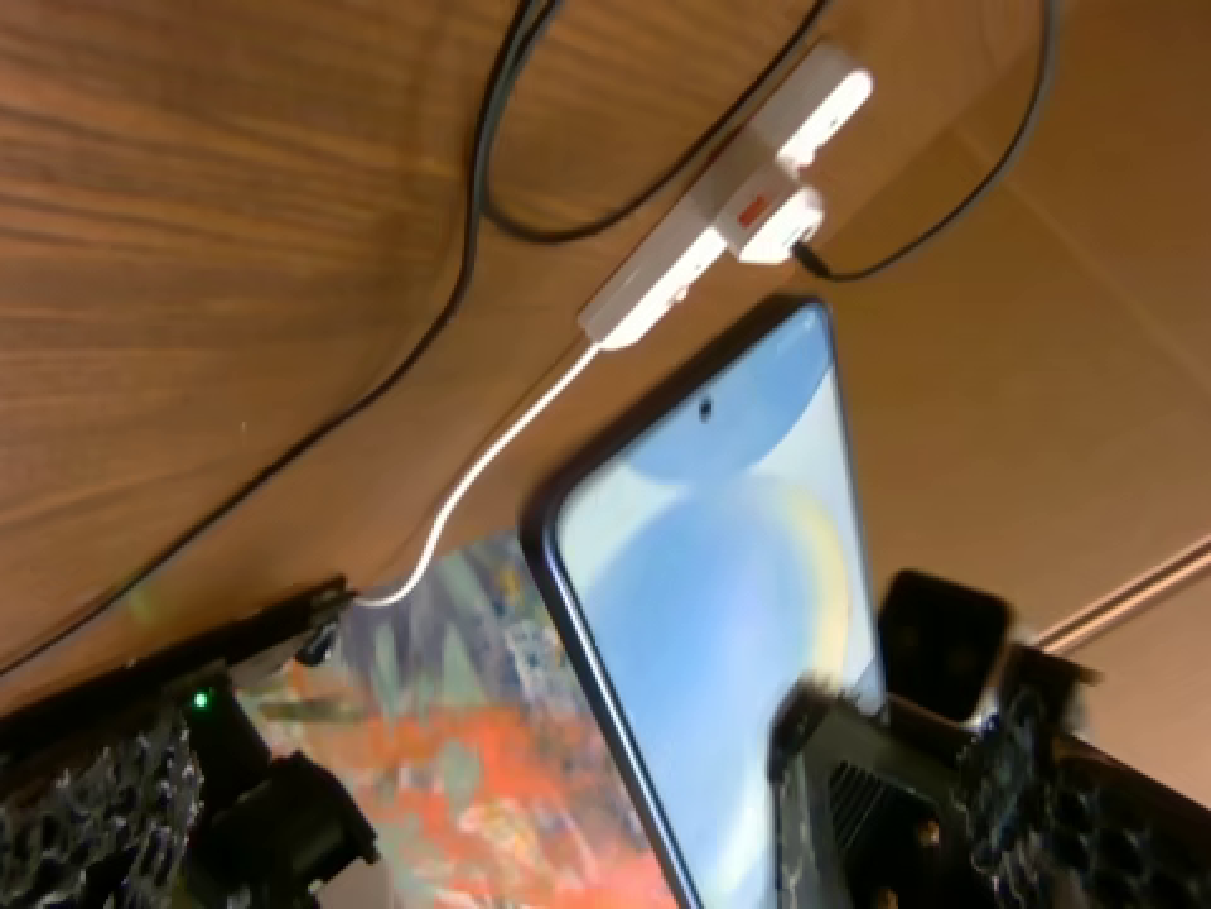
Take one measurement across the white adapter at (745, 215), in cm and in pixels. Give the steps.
True span: about 19.1 cm
Edge pixels: (645, 333), (867, 75)
Span in pixels = sqrt((867 - 645)^2 + (333 - 75)^2) = 340 px
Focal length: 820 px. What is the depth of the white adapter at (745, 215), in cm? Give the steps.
Distance from the camera = focal length * true span / span in pixels = 820 * 19.1 / 340 = 46.1 cm
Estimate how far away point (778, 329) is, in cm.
14.0
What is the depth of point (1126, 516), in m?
0.721
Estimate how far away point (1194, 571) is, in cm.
70.5
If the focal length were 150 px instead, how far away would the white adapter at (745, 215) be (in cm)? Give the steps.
Distance from the camera = focal length * true span / span in pixels = 150 * 19.1 / 340 = 8.4 cm
